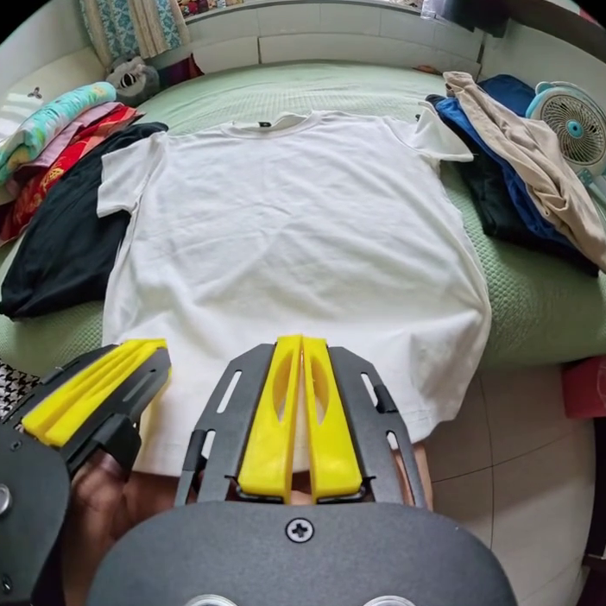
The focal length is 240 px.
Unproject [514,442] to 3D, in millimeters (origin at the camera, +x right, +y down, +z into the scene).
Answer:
(767, 457, 558)

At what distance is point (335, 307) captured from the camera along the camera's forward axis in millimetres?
261

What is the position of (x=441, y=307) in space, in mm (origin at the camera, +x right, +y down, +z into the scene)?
(159, 0, 252)

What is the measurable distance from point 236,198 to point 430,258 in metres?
0.286

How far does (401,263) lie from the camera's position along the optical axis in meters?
0.271

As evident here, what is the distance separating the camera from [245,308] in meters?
0.266

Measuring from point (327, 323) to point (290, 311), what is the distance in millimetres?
42

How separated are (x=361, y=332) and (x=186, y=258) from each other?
245 mm

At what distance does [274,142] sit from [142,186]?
26.5 cm

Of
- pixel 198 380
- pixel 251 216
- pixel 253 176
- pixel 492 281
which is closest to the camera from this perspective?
pixel 198 380

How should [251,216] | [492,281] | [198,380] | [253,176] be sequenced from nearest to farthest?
[198,380], [492,281], [251,216], [253,176]

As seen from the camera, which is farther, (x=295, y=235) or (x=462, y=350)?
(x=295, y=235)

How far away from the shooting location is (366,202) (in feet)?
1.056

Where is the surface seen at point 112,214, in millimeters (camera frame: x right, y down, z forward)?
(-328, -170, 339)

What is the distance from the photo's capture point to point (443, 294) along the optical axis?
25.5 centimetres

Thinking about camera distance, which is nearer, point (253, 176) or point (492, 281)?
point (492, 281)

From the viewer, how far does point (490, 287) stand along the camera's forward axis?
25.5cm

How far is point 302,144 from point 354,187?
17.0 cm

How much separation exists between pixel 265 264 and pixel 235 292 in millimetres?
48

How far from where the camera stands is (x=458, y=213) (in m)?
0.301

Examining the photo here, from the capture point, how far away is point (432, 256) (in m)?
0.270

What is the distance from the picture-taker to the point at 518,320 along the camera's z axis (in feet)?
0.816

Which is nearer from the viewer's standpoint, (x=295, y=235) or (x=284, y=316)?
(x=284, y=316)
